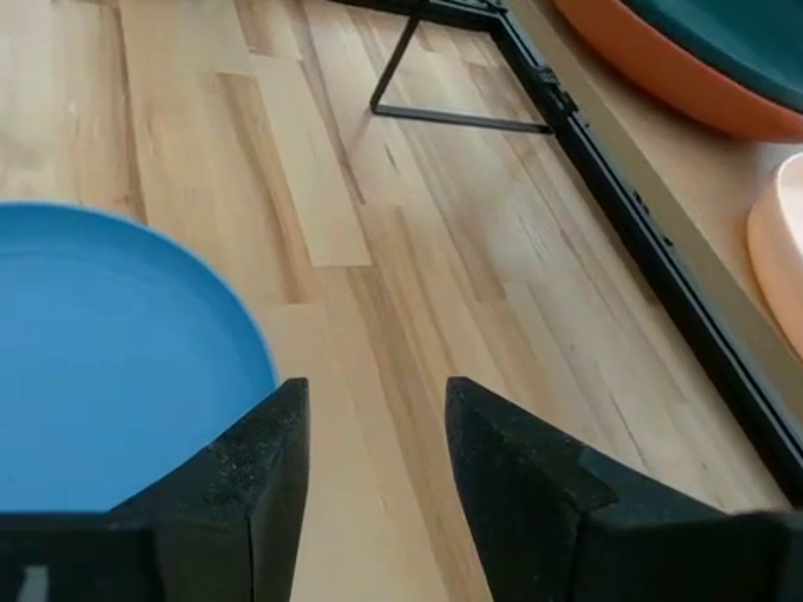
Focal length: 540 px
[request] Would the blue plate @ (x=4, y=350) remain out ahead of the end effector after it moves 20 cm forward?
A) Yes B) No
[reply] B
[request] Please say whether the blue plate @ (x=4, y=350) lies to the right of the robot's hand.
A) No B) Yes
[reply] A
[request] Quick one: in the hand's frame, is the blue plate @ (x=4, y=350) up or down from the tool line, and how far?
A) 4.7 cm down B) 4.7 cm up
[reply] A
